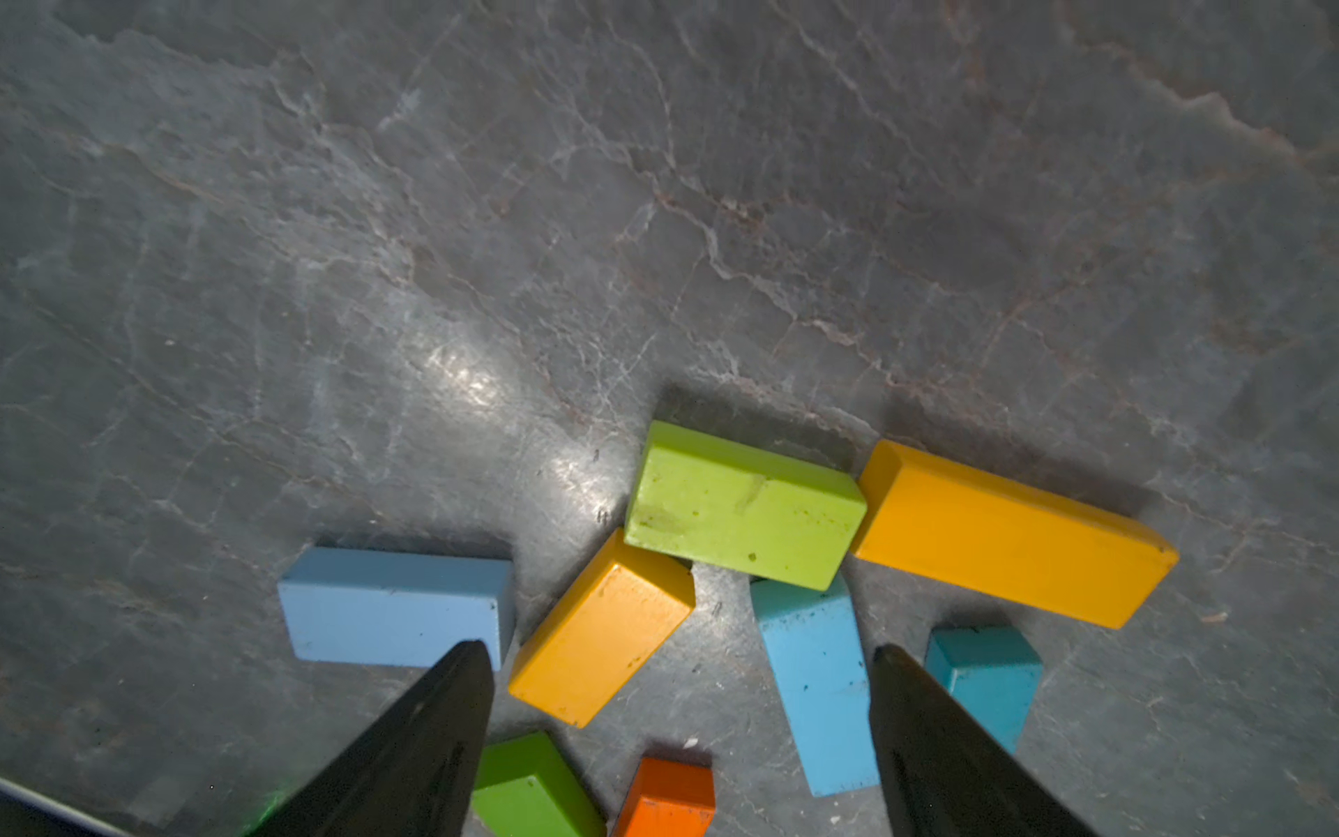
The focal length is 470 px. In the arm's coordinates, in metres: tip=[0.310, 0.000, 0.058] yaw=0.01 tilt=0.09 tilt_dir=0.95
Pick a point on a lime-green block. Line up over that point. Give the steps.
Lime-green block: at (736, 507)
Spot straight below the gripper: (668, 553)
Error right in the picture ~ 0.018 m
Error up in the picture ~ 0.014 m
Picture right, in the arm's axes = (cos(yaw), sin(yaw)) = (cos(0.01), sin(0.01)) = (1.000, 0.010)
Picture up, in the arm's axes = (-sin(yaw), cos(yaw)) = (-0.010, 1.000)
Move = error right * picture right + error up * picture up = 0.018 * (1.000, 0.010) + 0.014 * (-0.010, 1.000) = (0.018, 0.014) m
Target = tip + move = (0.310, 0.000) + (0.018, 0.014) = (0.328, 0.014) m
Distance to move = sqrt(0.018**2 + 0.014**2) = 0.023 m
Lined up before the move (within 0.02 m)? 0.023 >= 0.02, so no
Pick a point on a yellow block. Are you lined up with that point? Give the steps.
Yellow block: at (964, 527)
Spot straight below the gripper: (668, 553)
Error right in the picture ~ 0.080 m
Error up in the picture ~ 0.006 m
Picture right, in the arm's axes = (cos(yaw), sin(yaw)) = (cos(0.01), sin(0.01)) = (1.000, 0.010)
Picture up, in the arm's axes = (-sin(yaw), cos(yaw)) = (-0.010, 1.000)
Move = error right * picture right + error up * picture up = 0.080 * (1.000, 0.010) + 0.006 * (-0.010, 1.000) = (0.080, 0.007) m
Target = tip + move = (0.310, 0.000) + (0.080, 0.007) = (0.390, 0.007) m
Distance to move = sqrt(0.080**2 + 0.007**2) = 0.080 m
Lined up (within 0.02 m)? 0.080 >= 0.02, so no
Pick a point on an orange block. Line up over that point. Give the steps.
Orange block: at (671, 797)
Spot straight below the gripper: (668, 553)
Error right in the picture ~ 0.000 m
Error up in the picture ~ -0.105 m
Picture right, in the arm's axes = (cos(yaw), sin(yaw)) = (cos(0.01), sin(0.01)) = (1.000, 0.010)
Picture up, in the arm's axes = (-sin(yaw), cos(yaw)) = (-0.010, 1.000)
Move = error right * picture right + error up * picture up = 0.000 * (1.000, 0.010) + (-0.105) * (-0.010, 1.000) = (0.001, -0.105) m
Target = tip + move = (0.310, 0.000) + (0.001, -0.105) = (0.311, -0.105) m
Distance to move = sqrt(0.001**2 + (-0.105)**2) = 0.105 m
Lined up before the move (within 0.02 m)? 0.105 >= 0.02, so no
